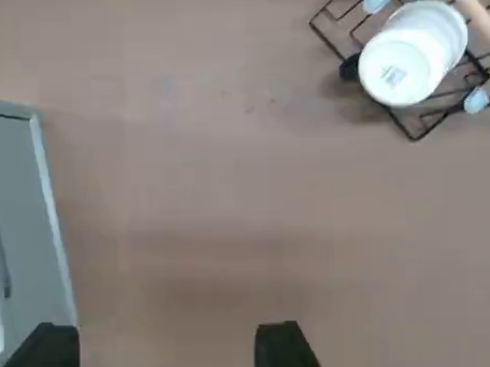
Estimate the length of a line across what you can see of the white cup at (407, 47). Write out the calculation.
Real size ≈ 8.4 cm
Edges: (383, 26), (442, 77)
Size in the image = √((442 − 383)² + (77 − 26)²) = 78 px
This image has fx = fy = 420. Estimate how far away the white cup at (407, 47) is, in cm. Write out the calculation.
Depth = focal length × real size / size in the image = 420 × 8.4 / 78 = 45.2 cm
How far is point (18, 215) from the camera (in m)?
0.522
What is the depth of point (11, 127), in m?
0.534
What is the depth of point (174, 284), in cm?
63.0
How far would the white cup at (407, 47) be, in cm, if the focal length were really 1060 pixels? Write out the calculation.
Depth = focal length × real size / size in the image = 1060 × 8.4 / 78 = 114.2 cm
